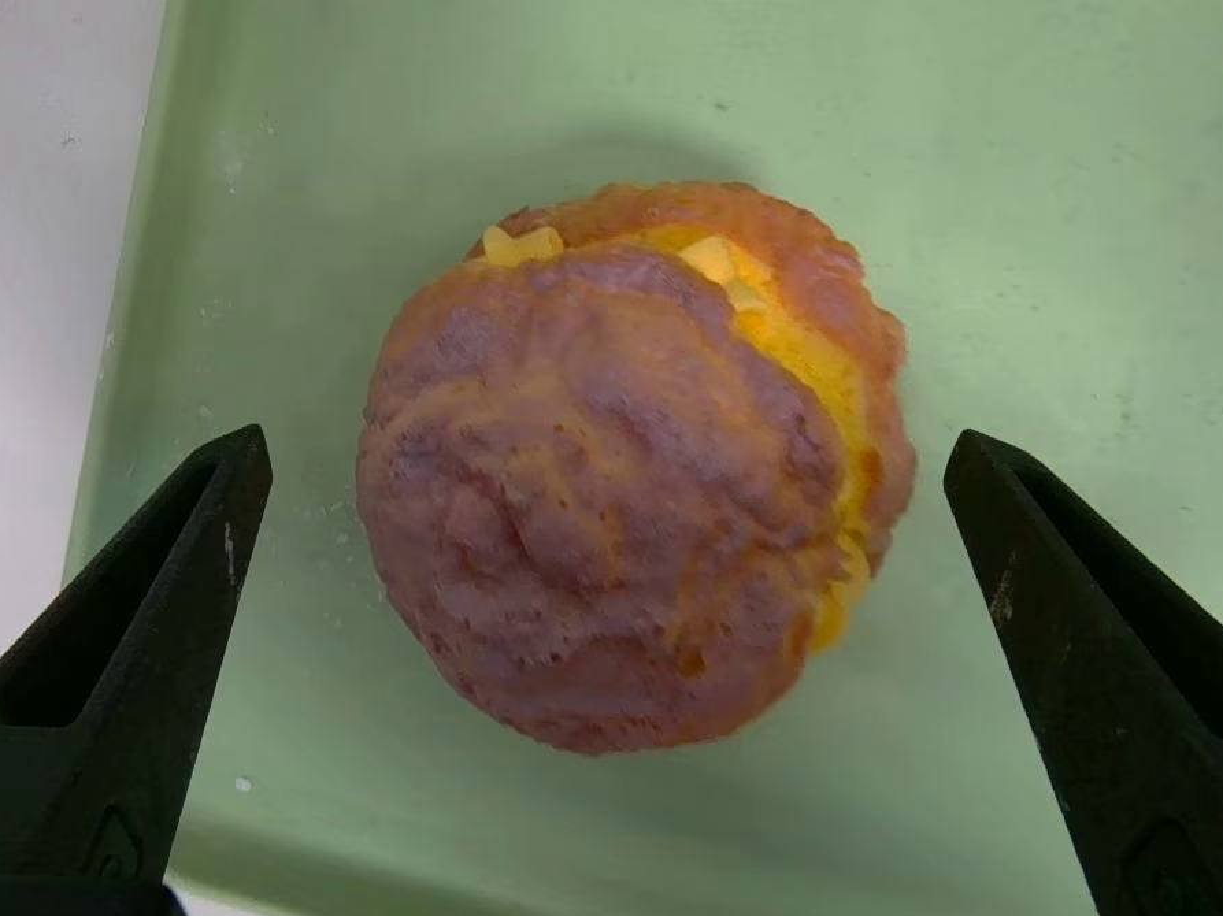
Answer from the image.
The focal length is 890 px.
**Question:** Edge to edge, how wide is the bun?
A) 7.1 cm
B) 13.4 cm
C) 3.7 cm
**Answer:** A

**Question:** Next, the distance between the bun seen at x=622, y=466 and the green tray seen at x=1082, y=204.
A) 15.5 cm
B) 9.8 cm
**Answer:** B

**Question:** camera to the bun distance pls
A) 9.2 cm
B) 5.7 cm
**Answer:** A

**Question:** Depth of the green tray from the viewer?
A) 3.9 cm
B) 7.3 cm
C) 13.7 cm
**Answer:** C

